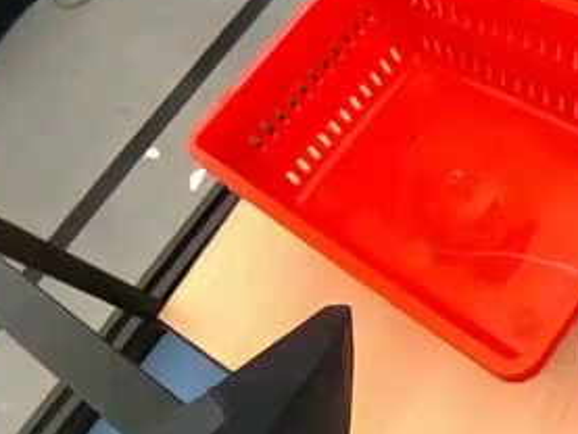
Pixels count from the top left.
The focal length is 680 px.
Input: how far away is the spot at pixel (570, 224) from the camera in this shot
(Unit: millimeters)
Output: 231 millimeters
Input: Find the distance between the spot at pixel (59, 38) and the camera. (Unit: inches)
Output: 80 inches
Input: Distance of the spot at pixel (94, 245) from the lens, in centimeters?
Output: 160 centimeters
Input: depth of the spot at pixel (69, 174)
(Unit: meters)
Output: 1.74 meters
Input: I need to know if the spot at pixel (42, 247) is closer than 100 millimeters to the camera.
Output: No
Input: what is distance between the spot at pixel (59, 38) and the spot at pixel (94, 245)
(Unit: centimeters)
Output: 73 centimeters
